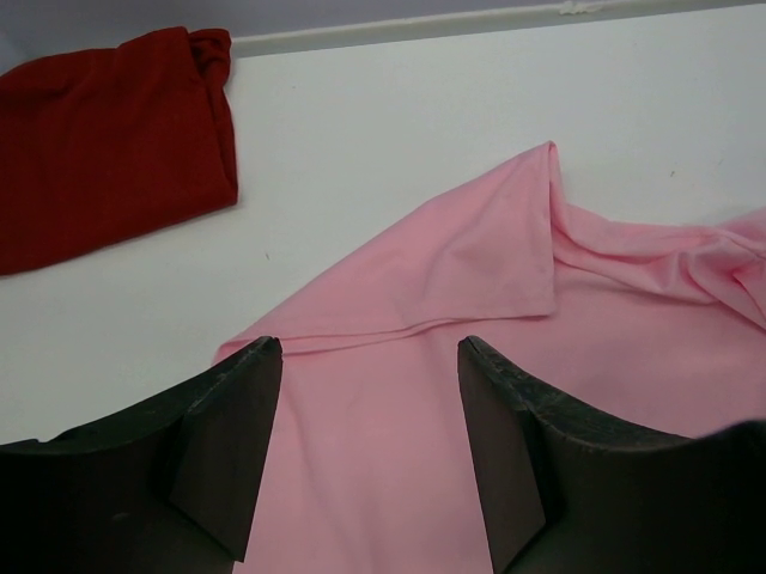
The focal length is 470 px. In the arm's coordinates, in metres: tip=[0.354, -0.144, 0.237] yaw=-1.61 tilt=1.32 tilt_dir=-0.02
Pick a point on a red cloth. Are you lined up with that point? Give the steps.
Red cloth: pixel (117, 136)
Where the gripper would land if lowered vertically: (400, 437)
Gap right in the image ≈ -0.261 m
Gap up in the image ≈ 0.269 m
Image right, in the arm's axes = (cos(yaw), sin(yaw)) = (cos(-1.61), sin(-1.61)) = (-0.039, -0.999)
Image up, in the arm's axes = (-sin(yaw), cos(yaw)) = (0.999, -0.039)
Move = gap right * image right + gap up * image up = -0.261 * (-0.039, -0.999) + 0.269 * (0.999, -0.039) = (0.279, 0.250) m
Target = tip + move = (0.354, -0.144) + (0.279, 0.250) = (0.633, 0.106) m
Distance to move = sqrt(0.279^2 + 0.250^2) = 0.375 m
Lined up (within 0.02 m)? 0.375 >= 0.02, so no
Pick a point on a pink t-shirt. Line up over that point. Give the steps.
Pink t-shirt: pixel (637, 317)
Where the gripper would land if lowered vertically: (400, 437)
Gap right in the image ≈ 0.186 m
Gap up in the image ≈ 0.085 m
Image right, in the arm's axes = (cos(yaw), sin(yaw)) = (cos(-1.61), sin(-1.61)) = (-0.039, -0.999)
Image up, in the arm's axes = (-sin(yaw), cos(yaw)) = (0.999, -0.039)
Move = gap right * image right + gap up * image up = 0.186 * (-0.039, -0.999) + 0.085 * (0.999, -0.039) = (0.078, -0.189) m
Target = tip + move = (0.354, -0.144) + (0.078, -0.189) = (0.432, -0.333) m
Distance to move = sqrt(0.078^2 + (-0.189)^2) = 0.204 m
Lined up before the move (within 0.02 m)? 0.204 >= 0.02, so no
